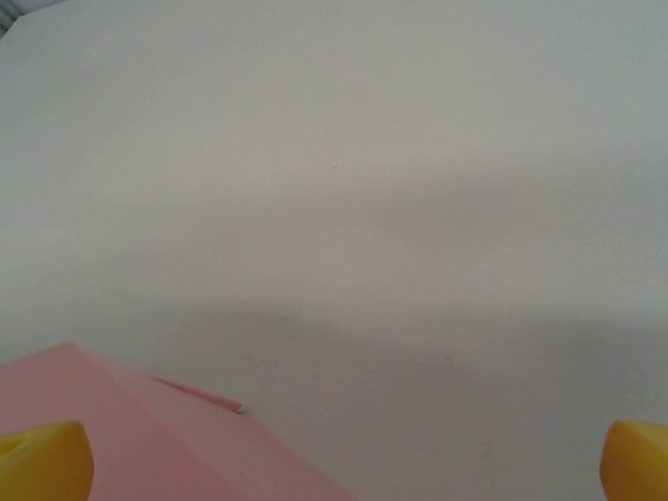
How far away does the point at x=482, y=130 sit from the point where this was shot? 27.5 cm.
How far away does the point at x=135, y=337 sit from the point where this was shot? 30.1 cm.
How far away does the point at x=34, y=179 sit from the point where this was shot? 45.0 cm.
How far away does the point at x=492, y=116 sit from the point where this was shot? 27.7 cm.
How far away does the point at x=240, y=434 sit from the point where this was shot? 21.6 cm.
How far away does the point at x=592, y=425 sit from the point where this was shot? 18.4 cm.
